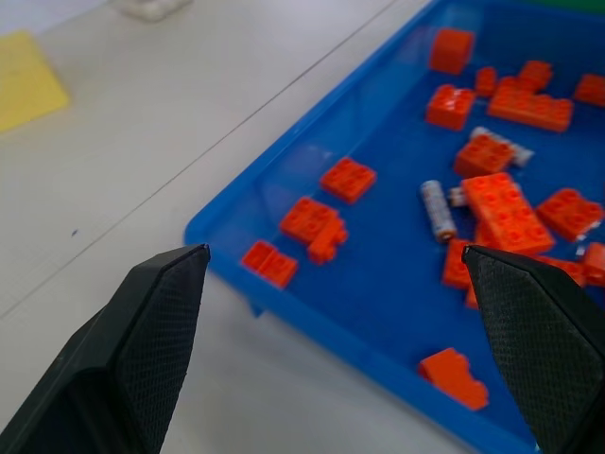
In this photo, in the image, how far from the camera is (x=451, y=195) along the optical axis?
0.261 meters

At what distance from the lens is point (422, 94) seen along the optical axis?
0.338m

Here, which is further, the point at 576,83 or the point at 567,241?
the point at 576,83

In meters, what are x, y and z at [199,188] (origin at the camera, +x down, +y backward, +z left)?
(-0.033, -0.295, 0.081)

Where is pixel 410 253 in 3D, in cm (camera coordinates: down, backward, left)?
(1.6, -24.0, -7.0)

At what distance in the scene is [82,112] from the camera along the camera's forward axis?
381 mm

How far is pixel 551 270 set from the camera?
7.4cm

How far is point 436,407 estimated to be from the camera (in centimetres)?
13.8

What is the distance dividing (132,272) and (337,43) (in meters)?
0.411

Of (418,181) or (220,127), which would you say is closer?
(418,181)

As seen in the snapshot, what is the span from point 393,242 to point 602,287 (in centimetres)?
12.2

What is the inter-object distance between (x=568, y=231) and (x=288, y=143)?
186 millimetres

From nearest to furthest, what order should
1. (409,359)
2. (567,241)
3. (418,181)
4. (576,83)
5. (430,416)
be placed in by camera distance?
(430,416) → (409,359) → (567,241) → (418,181) → (576,83)

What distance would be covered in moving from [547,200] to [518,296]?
214 mm

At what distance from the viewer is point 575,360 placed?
60mm

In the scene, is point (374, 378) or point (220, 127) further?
point (220, 127)

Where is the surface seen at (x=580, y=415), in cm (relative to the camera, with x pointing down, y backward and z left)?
(3.0, -5.9, -4.5)

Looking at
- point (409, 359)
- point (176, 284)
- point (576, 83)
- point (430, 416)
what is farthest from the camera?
point (576, 83)

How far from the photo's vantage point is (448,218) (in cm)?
24.3

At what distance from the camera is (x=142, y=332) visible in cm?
6.3

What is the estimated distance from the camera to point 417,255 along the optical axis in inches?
9.40

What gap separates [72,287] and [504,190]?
0.299 metres

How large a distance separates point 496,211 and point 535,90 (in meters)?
0.159
